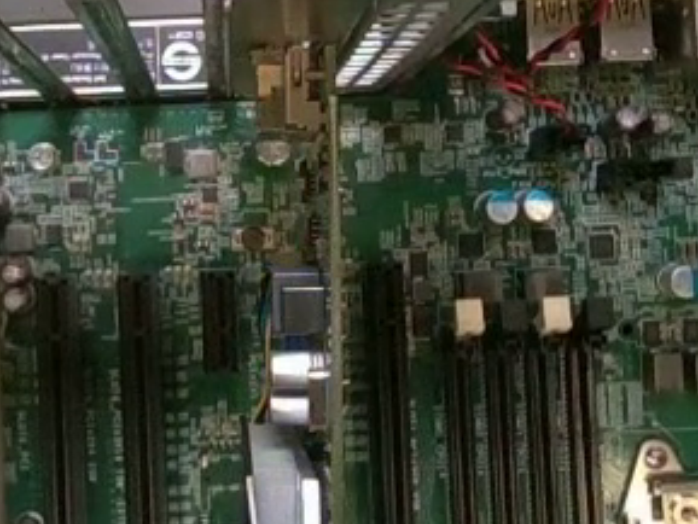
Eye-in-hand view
Of pixel [428, 25] and pixel [54, 486], the one sitting further away is pixel [54, 486].
Pixel [662, 88] appears at a camera distance of 25 cm.
As the crow flies, pixel [520, 49] to pixel [141, 452] is 14 cm.
Pixel [278, 187] sits 24 cm from the camera.
The distance between the camera and pixel [520, 49] comes out to 24 cm.
Going straight from pixel [54, 486] to pixel [184, 117] covers 10 cm.
Pixel [141, 452] sits 24 cm from the camera.
